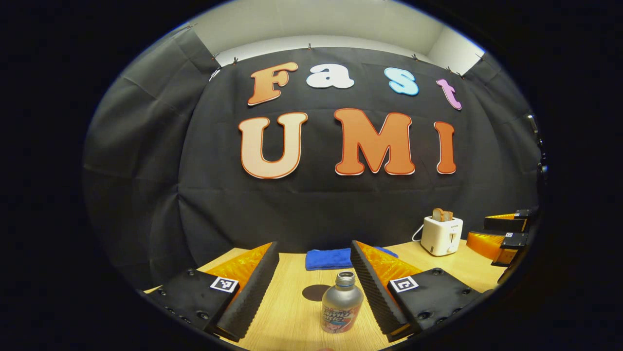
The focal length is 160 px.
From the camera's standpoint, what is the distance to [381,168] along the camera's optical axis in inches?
22.08

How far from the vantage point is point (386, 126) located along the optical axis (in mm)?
562

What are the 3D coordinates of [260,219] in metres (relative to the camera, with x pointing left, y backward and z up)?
(0.198, -0.568, -0.182)

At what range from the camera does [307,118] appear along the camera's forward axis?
1.867 feet

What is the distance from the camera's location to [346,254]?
491 millimetres

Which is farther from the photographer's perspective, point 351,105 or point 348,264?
point 351,105

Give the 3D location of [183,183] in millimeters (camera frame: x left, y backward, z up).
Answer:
(567, -522, -28)

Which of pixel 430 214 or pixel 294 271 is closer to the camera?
pixel 294 271

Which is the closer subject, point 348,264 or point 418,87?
point 348,264

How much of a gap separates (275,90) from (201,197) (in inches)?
24.18

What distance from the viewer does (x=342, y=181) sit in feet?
1.858

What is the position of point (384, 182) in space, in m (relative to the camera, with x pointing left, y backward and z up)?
(-0.288, -0.564, -0.018)

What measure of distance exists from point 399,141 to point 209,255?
100.9 centimetres

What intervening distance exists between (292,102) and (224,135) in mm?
322

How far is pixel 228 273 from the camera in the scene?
0.078m

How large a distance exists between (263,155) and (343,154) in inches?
11.85

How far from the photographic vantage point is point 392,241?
0.583m

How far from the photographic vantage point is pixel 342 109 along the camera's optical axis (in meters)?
0.568

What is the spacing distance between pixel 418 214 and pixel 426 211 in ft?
0.151

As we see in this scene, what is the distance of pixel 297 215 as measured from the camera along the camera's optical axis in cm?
57.2

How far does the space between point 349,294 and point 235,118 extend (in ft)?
2.412
